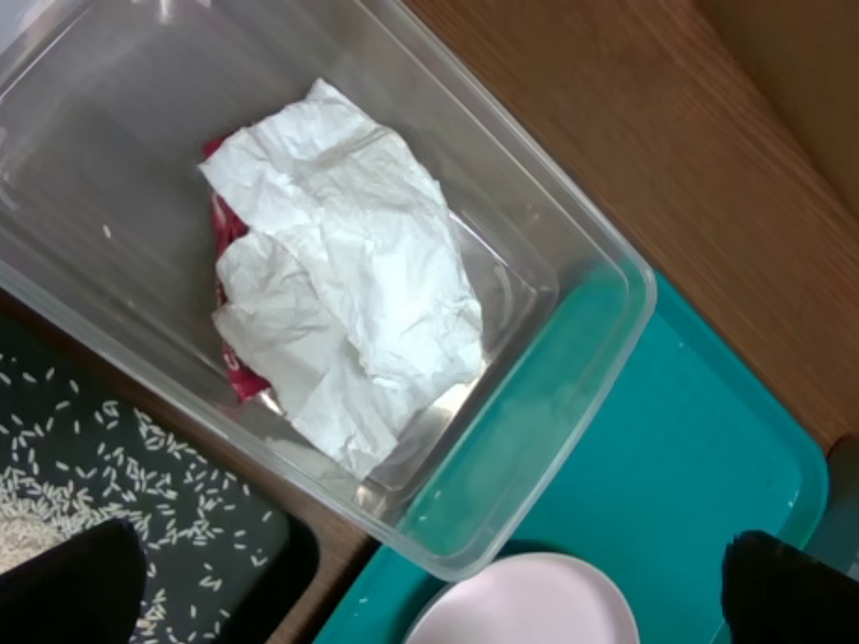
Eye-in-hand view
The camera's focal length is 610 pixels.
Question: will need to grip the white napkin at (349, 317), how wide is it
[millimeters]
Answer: 176 millimetres

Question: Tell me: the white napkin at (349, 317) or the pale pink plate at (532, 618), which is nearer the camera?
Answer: The white napkin

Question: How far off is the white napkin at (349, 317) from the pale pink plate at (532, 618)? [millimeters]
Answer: 253 millimetres

